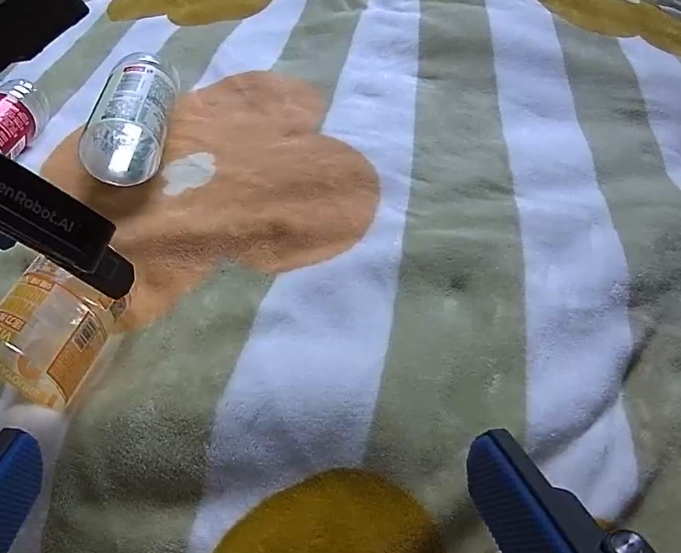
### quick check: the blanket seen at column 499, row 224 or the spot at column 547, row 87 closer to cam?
The blanket seen at column 499, row 224.

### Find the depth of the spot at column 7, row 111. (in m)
0.357 m.

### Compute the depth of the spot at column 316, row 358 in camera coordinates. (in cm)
24.6 cm.

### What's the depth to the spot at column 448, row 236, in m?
0.304 m.

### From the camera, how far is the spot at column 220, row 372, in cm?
24.0 cm.

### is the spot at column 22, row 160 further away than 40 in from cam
No.

